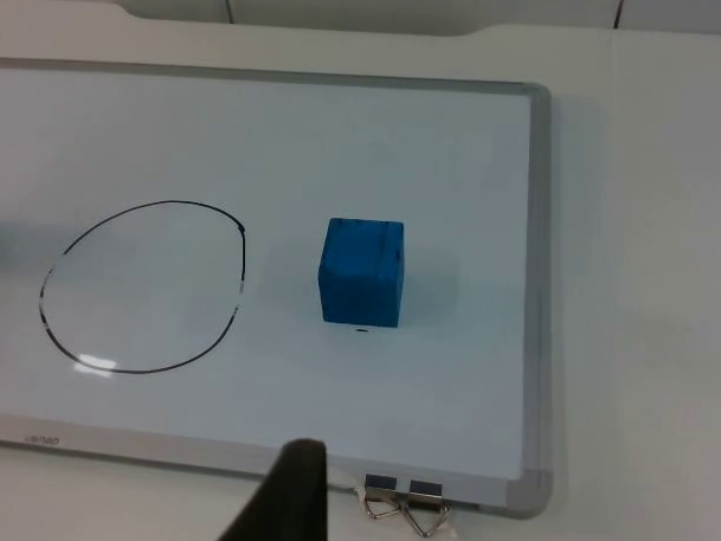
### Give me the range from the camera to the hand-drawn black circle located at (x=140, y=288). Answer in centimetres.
50 centimetres.

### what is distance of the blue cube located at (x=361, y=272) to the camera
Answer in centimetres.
43 centimetres.

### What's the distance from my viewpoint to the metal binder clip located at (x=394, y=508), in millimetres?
391 millimetres.

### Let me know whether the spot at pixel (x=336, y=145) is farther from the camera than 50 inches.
No.

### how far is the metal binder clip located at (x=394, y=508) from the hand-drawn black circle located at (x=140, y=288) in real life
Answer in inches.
9 inches.

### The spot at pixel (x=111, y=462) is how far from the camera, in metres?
0.42 metres.

